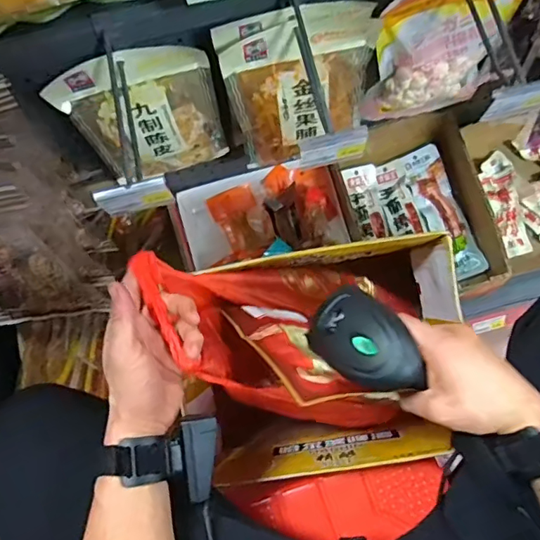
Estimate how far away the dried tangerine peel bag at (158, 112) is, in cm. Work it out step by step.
Opposite edges: (45, 102), (208, 58)
Real size ≈ 20.4 cm
Size in the image = √((208 − 45)² + (102 − 58)²) = 169 px
Focal length ≈ 510 px
Depth = focal length × real size / size in the image = 510 × 20.4 / 169 = 61.6 cm
